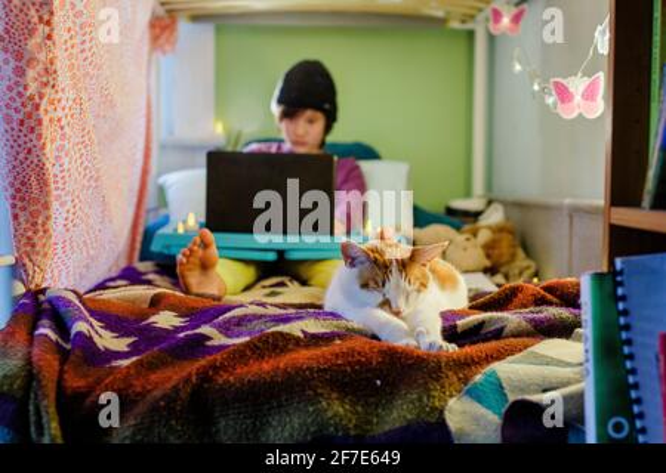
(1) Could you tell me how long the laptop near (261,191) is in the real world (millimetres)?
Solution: About 297 millimetres
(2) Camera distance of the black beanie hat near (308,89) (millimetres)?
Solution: About 2733 millimetres
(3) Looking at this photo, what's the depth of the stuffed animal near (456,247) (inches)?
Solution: About 105 inches
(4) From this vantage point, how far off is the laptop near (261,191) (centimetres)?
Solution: About 229 centimetres
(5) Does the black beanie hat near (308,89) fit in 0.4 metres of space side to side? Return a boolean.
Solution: True
